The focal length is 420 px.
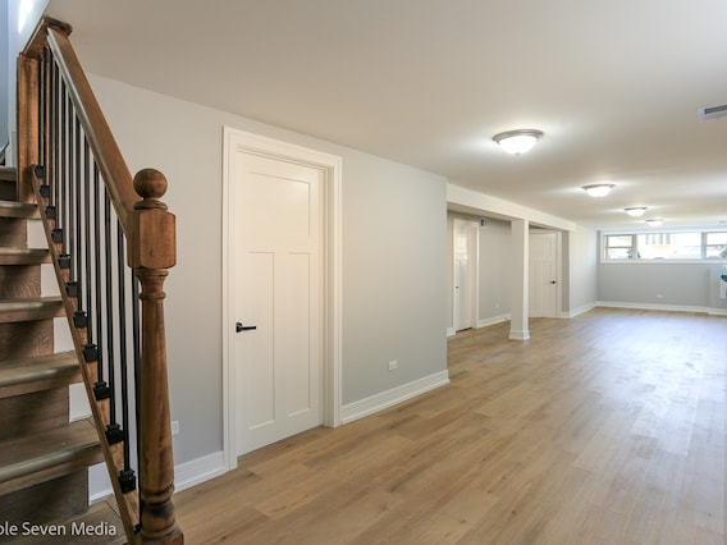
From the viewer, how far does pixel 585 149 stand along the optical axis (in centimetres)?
371

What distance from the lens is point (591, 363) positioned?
5.86 m

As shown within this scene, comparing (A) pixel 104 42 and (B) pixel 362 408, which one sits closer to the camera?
(A) pixel 104 42

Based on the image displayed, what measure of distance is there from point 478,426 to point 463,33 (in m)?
3.01

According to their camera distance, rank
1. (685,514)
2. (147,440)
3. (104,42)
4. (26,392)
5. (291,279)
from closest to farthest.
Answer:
(147,440) → (26,392) → (104,42) → (685,514) → (291,279)

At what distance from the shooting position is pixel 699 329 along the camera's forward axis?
8751 millimetres

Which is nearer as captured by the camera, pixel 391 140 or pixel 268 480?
pixel 268 480

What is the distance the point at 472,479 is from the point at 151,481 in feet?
7.47

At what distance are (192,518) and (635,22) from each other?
126 inches

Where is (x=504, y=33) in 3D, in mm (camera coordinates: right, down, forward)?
(625, -1055, 1865)

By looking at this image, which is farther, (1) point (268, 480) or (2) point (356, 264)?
(2) point (356, 264)

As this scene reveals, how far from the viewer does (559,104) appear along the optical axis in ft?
8.80

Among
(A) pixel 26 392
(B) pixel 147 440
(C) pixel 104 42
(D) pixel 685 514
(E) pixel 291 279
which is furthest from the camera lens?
(E) pixel 291 279

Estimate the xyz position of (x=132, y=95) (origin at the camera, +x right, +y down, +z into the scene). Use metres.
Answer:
(-1.33, -1.02, 2.40)

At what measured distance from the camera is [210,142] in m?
2.73

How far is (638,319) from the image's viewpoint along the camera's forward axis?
1034 centimetres

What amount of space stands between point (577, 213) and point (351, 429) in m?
7.18

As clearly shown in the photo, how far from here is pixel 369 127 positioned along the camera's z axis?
10.3 ft

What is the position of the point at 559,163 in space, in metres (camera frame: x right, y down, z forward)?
(1.98, -1.10, 4.26)

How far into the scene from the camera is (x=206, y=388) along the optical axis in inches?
107

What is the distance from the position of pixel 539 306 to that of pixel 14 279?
35.4 feet

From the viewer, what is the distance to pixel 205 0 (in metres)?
1.65

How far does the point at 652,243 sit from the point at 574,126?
1131 centimetres
